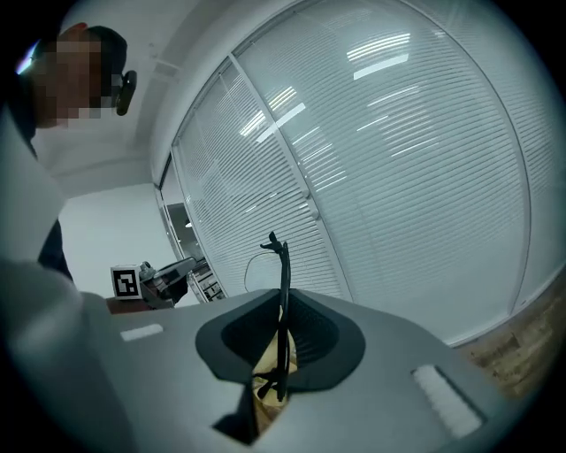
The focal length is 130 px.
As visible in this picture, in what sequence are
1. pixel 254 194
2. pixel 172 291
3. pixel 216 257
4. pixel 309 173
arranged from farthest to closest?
pixel 216 257
pixel 254 194
pixel 309 173
pixel 172 291

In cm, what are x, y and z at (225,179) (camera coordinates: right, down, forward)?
(-39.0, -29.9, 81.1)

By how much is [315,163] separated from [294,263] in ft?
1.649

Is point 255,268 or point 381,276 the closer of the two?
point 381,276

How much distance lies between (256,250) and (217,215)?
427 mm

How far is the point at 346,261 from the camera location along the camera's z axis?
0.544 m

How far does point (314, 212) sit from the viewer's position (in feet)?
1.866

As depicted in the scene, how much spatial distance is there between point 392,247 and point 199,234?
1424 millimetres

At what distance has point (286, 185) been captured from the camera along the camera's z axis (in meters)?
0.610

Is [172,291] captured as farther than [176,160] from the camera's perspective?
No

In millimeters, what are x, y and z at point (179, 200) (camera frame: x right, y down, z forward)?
(-1931, -444, 2076)

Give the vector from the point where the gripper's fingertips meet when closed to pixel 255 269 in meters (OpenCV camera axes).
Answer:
(-0.198, 0.265, 0.792)

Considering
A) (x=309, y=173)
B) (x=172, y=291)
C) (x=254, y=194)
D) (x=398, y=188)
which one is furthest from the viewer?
(x=254, y=194)

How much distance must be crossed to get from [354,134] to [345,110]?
11.2cm

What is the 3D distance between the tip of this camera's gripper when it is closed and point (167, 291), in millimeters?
287

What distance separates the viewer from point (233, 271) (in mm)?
1030

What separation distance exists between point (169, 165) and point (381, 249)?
2164 millimetres

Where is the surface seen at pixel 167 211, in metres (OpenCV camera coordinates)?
(-1.822, -0.208, 1.681)

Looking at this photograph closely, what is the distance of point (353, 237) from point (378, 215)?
13.5 cm

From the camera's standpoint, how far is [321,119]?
0.447 m

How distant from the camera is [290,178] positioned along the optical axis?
589 mm

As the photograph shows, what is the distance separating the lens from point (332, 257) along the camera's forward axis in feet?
1.846

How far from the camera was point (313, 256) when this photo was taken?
2.054 feet

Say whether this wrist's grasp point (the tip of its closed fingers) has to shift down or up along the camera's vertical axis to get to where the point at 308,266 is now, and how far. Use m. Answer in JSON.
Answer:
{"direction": "down", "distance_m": 0.164}

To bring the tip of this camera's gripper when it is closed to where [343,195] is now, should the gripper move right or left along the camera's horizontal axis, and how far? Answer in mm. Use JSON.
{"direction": "right", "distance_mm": 241}

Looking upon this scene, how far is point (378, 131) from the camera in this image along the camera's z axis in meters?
0.367

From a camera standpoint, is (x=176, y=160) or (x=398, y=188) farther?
(x=176, y=160)
